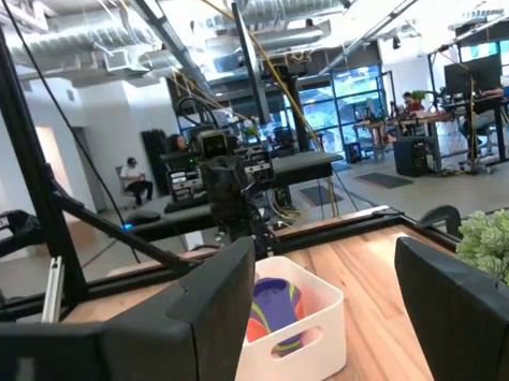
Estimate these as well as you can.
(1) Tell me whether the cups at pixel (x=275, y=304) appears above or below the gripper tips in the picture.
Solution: below
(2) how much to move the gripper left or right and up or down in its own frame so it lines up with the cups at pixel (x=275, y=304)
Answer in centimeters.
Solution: left: 3.8 / down: 21.0
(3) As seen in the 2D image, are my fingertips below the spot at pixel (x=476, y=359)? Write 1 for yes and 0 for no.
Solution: 0
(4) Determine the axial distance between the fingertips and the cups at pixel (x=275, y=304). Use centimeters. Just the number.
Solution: 23.5
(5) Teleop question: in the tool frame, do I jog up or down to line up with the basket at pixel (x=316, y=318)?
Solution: down
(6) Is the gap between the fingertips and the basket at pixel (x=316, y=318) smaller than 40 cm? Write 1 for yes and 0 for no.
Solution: 1
